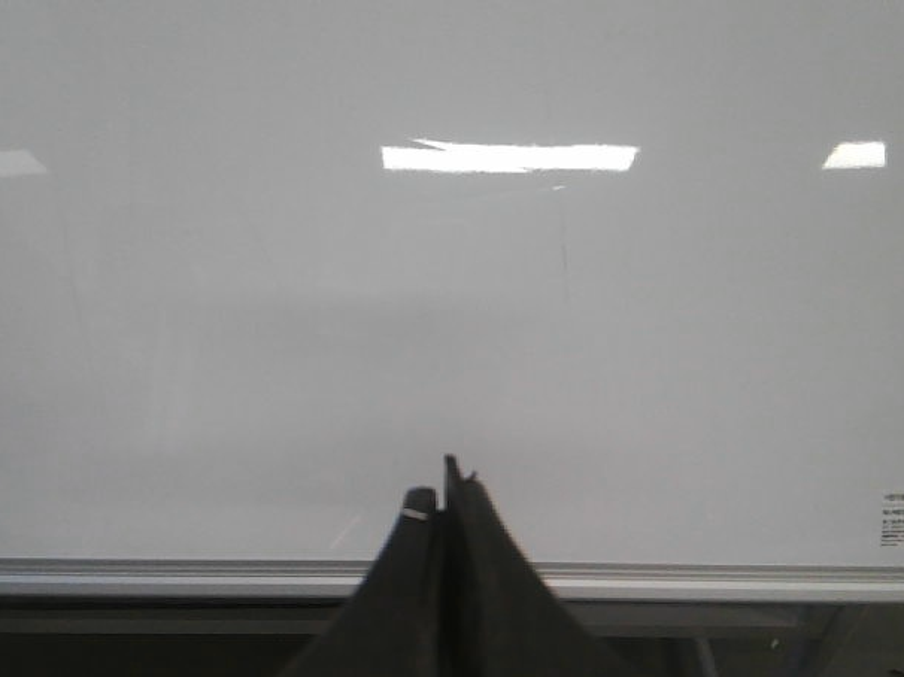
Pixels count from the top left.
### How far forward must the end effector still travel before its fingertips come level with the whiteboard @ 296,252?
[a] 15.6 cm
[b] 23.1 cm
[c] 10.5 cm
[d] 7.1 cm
b

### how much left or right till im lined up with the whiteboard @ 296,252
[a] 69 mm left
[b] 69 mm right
a

